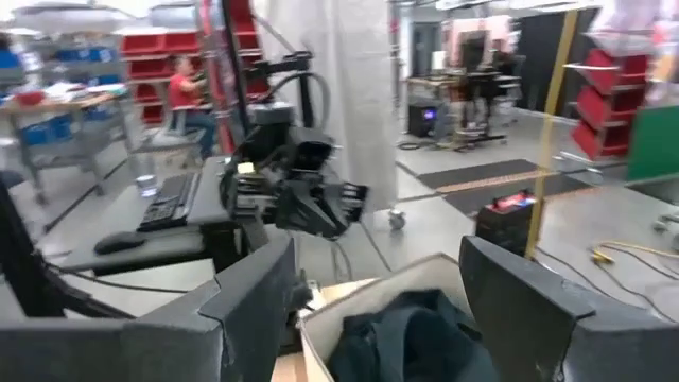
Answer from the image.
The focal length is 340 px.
How far into the scene is the dark cloth near (406, 344), counting from the camera?
Options: 78.6 cm | 45.0 cm | 137.1 cm
45.0 cm

How do I reposition the tool tip sideways and up or down so it's aimed at the dark cloth near (406, 344)?
Options: left 7.1 cm, up 29.0 cm | right 7.1 cm, up 29.0 cm | left 7.1 cm, down 29.0 cm | right 7.1 cm, down 29.0 cm
right 7.1 cm, down 29.0 cm

